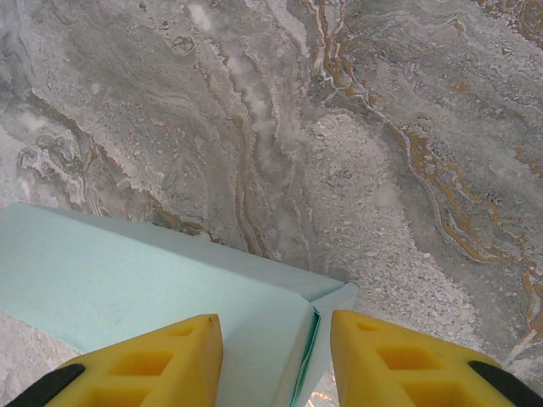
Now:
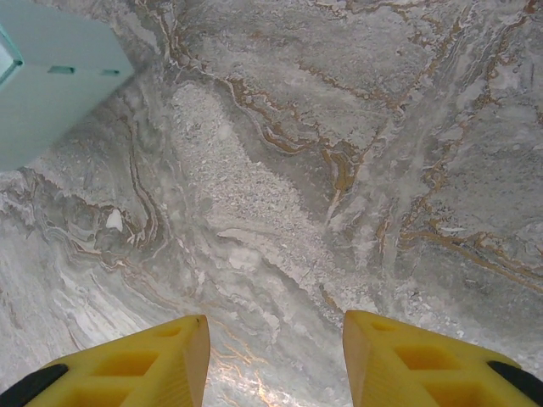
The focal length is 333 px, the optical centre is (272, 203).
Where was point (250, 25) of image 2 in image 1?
[455, 71]
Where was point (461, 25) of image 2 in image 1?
out of view
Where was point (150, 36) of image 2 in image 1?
[298, 28]
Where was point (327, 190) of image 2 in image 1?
[518, 325]
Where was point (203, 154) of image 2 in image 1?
[347, 213]
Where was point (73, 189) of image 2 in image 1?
[146, 183]
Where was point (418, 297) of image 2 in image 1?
out of view
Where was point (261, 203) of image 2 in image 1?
[418, 304]
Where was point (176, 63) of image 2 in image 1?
[330, 79]
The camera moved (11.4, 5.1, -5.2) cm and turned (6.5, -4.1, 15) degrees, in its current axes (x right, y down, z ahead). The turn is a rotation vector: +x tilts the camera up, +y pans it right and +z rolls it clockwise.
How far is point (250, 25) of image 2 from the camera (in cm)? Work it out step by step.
In image 1: (455, 71)
Lens distortion: small
Without the rotation = (455, 71) rotated by (-6.5, 4.1, -15) degrees = (442, 64)
Disparity in x = 442 - 250 = 192 px
Pixels from centre = 442 - 272 = 170 px
Depth = (focal length × move right - pixels from centre × move ahead) / disparity = (333 × 11.4 - 170 × (-5.2)) / 192 = (3796.2 - (-884)) / 192 = 4680.2 / 192 = 24.4 cm
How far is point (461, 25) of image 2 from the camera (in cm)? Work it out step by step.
In image 1: out of view, so can't triangulate
Depth ≈ 17.7 cm
